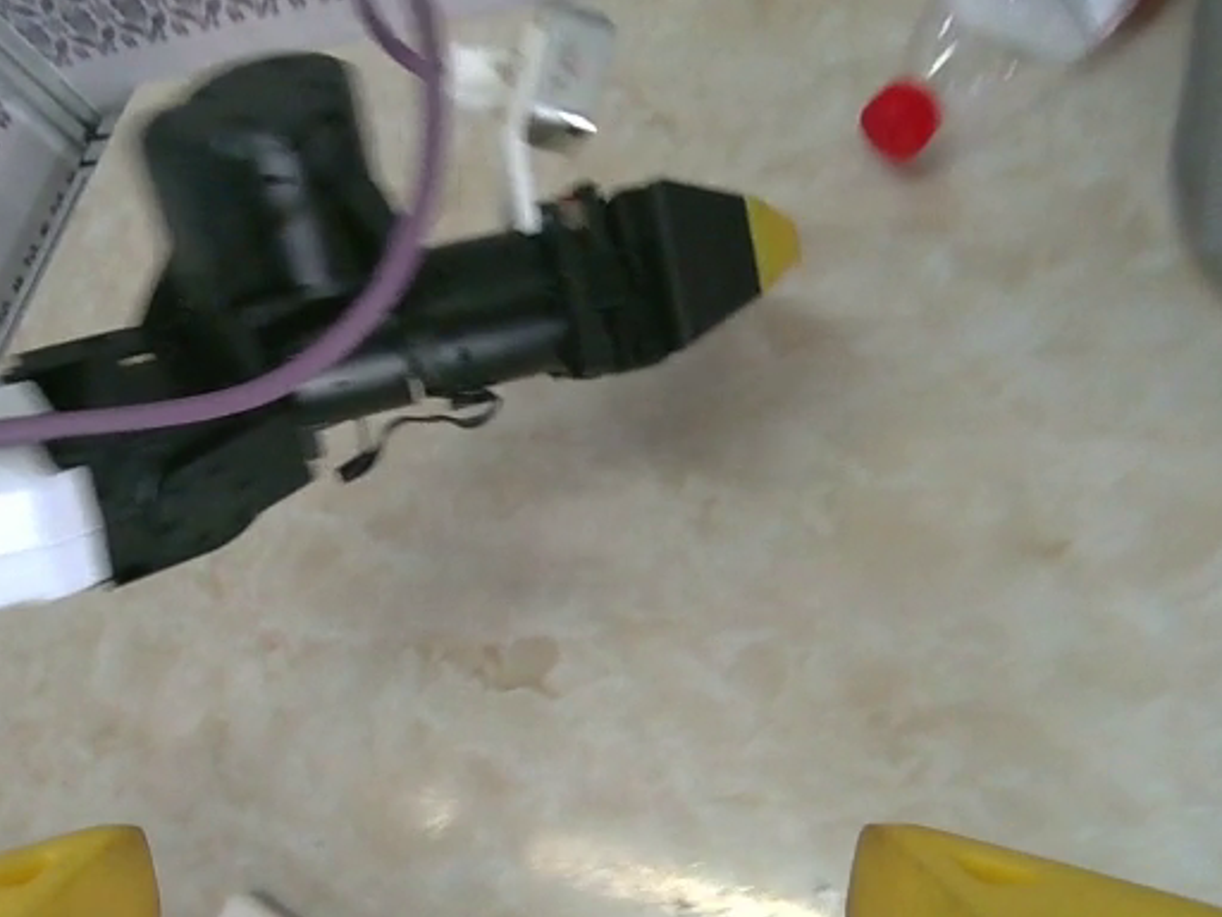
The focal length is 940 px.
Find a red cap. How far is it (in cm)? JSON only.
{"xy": [903, 118], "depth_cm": 41.0}
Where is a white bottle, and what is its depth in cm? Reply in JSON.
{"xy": [1029, 3], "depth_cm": 41.0}
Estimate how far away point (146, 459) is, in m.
0.288
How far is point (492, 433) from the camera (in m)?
0.487
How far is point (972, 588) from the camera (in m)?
0.356
